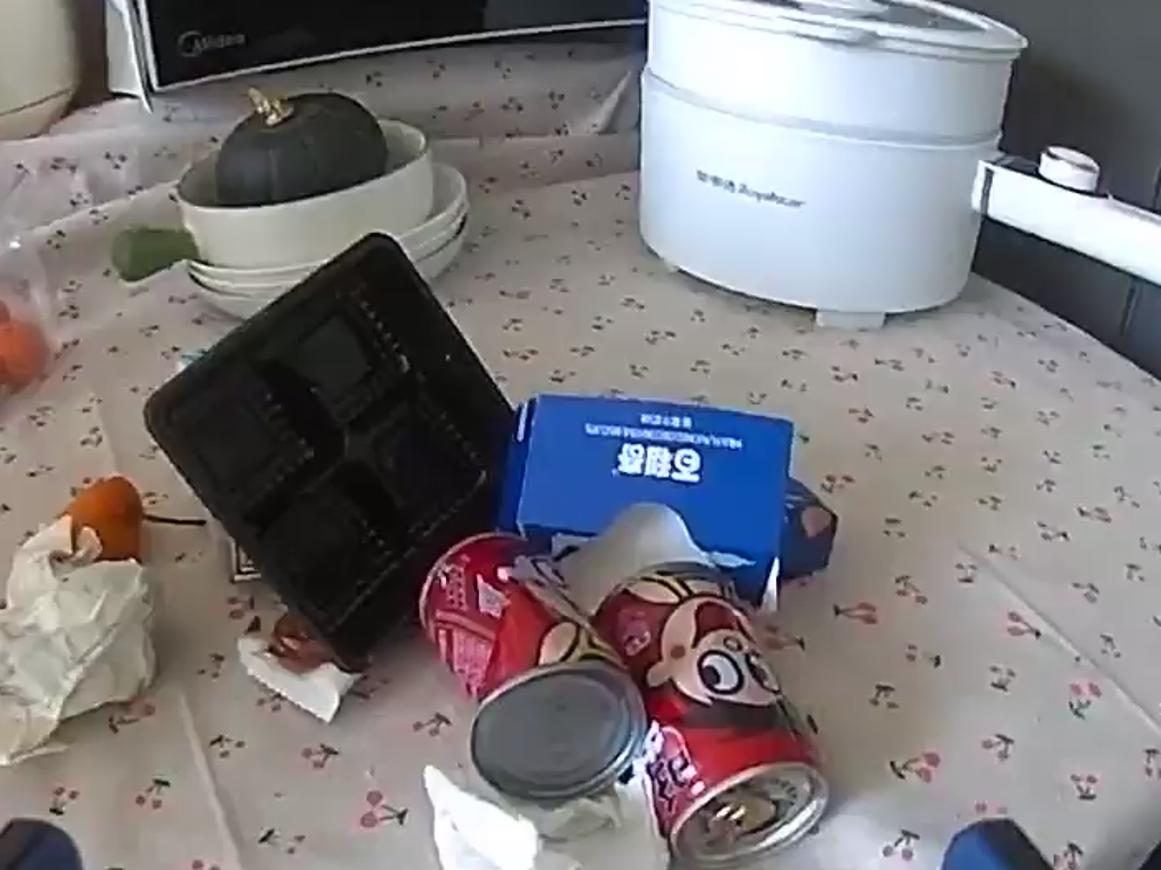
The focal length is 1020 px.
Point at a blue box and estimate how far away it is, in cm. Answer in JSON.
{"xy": [583, 456], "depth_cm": 34.8}
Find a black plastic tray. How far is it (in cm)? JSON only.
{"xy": [345, 433], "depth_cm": 35.0}
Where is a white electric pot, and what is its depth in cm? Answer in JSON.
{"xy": [821, 113], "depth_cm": 47.6}
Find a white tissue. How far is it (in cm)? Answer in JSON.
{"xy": [60, 649], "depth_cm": 31.1}
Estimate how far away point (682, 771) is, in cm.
27.5
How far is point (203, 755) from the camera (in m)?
0.330
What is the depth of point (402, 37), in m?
0.595
